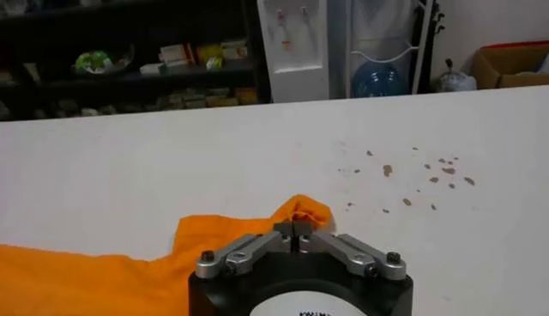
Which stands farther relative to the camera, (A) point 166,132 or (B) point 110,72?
(B) point 110,72

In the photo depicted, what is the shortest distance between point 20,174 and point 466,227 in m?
0.52

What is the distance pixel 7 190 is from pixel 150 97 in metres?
1.69

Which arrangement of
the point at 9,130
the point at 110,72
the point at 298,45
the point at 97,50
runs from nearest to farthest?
the point at 9,130, the point at 298,45, the point at 110,72, the point at 97,50

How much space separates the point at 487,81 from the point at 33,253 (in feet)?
5.89

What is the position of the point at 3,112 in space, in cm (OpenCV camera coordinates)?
(-210.1, -35.3, 213.5)

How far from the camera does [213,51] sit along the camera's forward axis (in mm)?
1640

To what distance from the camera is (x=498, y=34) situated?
1.52 meters

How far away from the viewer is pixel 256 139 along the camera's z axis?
0.35 m

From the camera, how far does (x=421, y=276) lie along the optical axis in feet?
0.64

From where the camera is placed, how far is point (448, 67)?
163.0 centimetres

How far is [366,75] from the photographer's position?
152.1 centimetres

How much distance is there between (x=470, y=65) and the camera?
1630 mm

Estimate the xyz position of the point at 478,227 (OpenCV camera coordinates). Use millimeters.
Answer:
(156, 53, 216)

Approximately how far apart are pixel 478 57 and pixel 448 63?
260mm

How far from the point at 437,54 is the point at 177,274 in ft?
6.10

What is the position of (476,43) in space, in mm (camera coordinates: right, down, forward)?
(1114, -648, 1559)

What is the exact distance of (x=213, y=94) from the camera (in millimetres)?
1790

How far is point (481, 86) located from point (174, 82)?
5.799ft

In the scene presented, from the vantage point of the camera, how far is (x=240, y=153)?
33.6 centimetres

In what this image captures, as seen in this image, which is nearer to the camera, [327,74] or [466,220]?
[466,220]

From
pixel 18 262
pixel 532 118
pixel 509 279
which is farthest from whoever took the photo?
pixel 532 118

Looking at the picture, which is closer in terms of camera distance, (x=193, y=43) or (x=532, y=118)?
(x=532, y=118)
